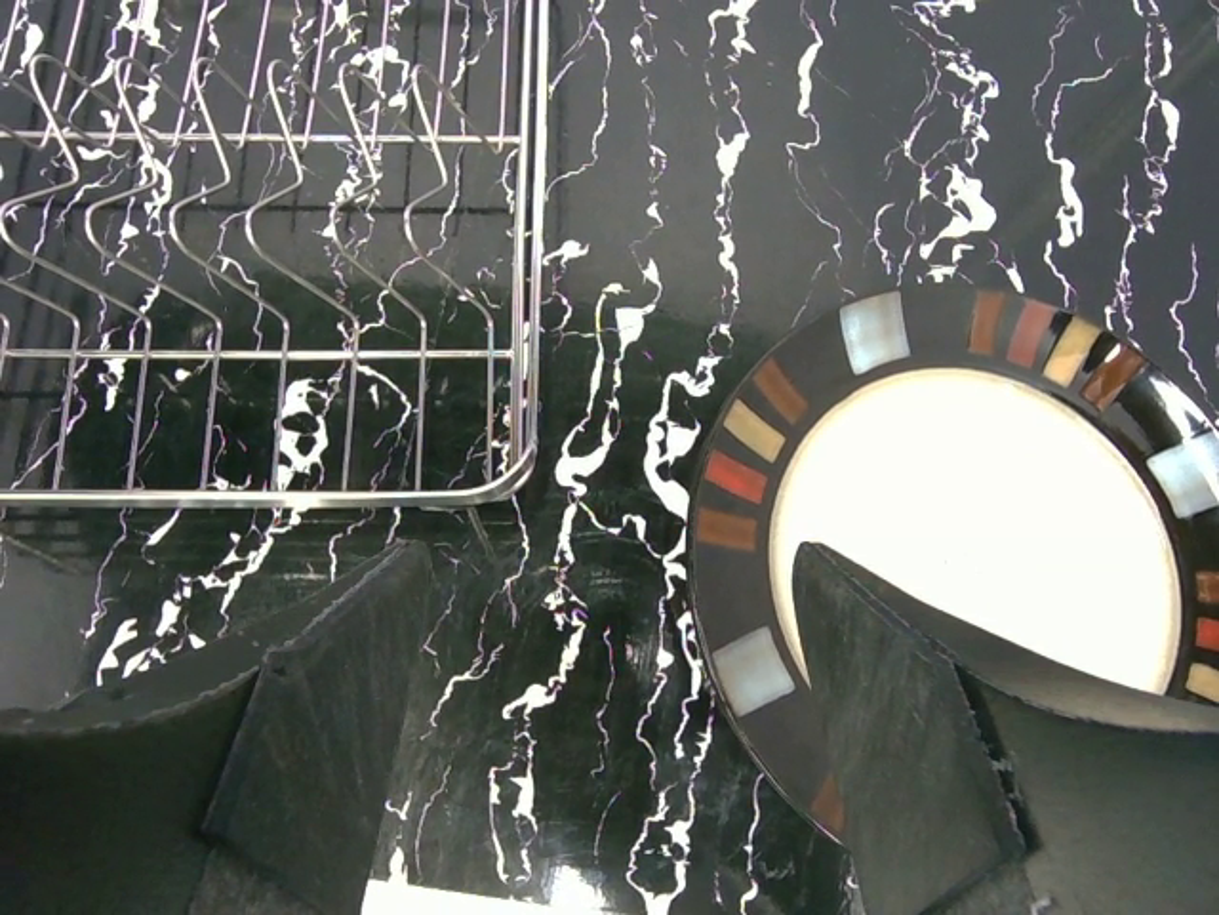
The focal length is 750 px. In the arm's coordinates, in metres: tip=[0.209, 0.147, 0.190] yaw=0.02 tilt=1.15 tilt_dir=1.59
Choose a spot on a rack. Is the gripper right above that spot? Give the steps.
Rack: at (273, 201)
Spot straight below the gripper: (614, 627)
Error right in the picture ≈ -0.168 m
Error up in the picture ≈ 0.207 m
Picture right, in the arm's axes = (cos(yaw), sin(yaw)) = (cos(0.02), sin(0.02)) = (1.000, 0.020)
Picture up, in the arm's axes = (-sin(yaw), cos(yaw)) = (-0.020, 1.000)
Move = error right * picture right + error up * picture up = -0.168 * (1.000, 0.020) + 0.207 * (-0.020, 1.000) = (-0.172, 0.204) m
New position = tip + move = (0.209, 0.147) + (-0.172, 0.204) = (0.037, 0.351) m
Distance to move = sqrt((-0.172)^2 + 0.204^2) = 0.267 m
Lined up (within 0.02 m)? 0.267 >= 0.02, so no
